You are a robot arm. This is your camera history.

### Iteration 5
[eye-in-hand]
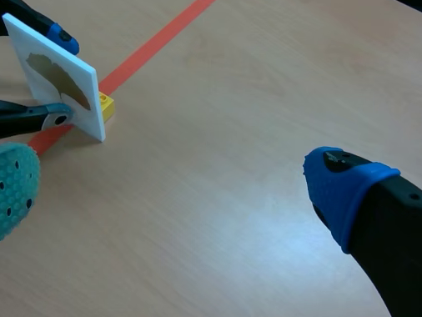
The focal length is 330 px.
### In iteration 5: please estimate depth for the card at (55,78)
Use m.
approx. 0.269 metres


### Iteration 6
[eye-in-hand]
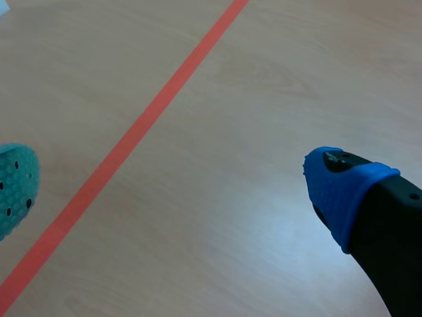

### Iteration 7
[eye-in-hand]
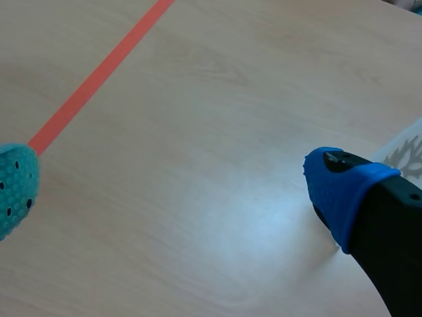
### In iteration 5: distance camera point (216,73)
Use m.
approx. 0.382 metres

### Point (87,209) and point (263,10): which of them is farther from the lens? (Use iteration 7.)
point (263,10)


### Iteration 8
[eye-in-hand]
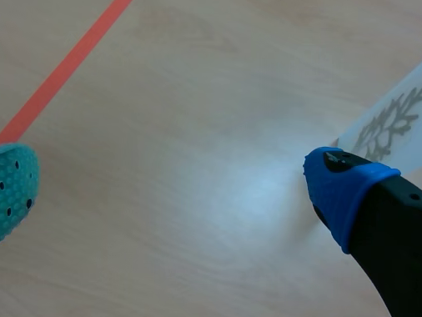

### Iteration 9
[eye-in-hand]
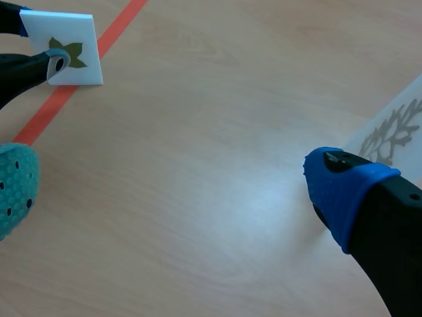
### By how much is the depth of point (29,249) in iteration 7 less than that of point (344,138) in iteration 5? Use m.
0.083 metres

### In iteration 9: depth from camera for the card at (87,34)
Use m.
approx. 0.305 metres

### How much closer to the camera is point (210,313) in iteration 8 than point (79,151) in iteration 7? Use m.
0.057 metres

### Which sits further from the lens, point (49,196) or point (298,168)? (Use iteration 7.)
point (298,168)

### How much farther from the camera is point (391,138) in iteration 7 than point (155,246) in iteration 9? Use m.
0.106 metres

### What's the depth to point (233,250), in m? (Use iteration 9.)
approx. 0.304 metres

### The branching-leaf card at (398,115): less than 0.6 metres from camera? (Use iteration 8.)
yes

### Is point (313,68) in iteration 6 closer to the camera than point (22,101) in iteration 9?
no

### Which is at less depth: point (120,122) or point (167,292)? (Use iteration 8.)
point (167,292)

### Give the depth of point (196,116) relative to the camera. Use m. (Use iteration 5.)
approx. 0.350 metres

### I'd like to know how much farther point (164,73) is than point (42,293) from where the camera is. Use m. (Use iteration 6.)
approx. 0.130 metres

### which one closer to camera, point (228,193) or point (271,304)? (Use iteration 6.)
point (271,304)

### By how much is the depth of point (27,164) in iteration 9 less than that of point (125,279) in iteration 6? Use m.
0.187 metres

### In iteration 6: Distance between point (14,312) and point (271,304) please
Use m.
approx. 0.221 metres

